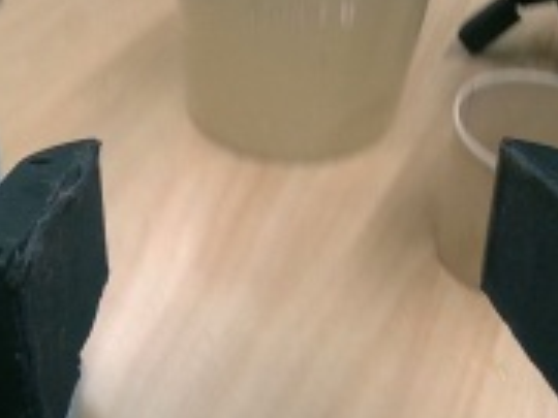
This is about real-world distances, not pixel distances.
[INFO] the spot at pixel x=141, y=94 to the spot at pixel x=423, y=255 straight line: 21 centimeters
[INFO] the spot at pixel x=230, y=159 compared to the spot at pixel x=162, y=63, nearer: the spot at pixel x=230, y=159
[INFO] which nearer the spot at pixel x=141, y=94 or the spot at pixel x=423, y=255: the spot at pixel x=423, y=255
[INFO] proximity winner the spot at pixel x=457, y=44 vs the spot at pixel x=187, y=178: the spot at pixel x=187, y=178
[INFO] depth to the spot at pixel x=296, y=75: 34 centimeters
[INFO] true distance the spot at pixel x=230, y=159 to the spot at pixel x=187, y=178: 3 centimeters
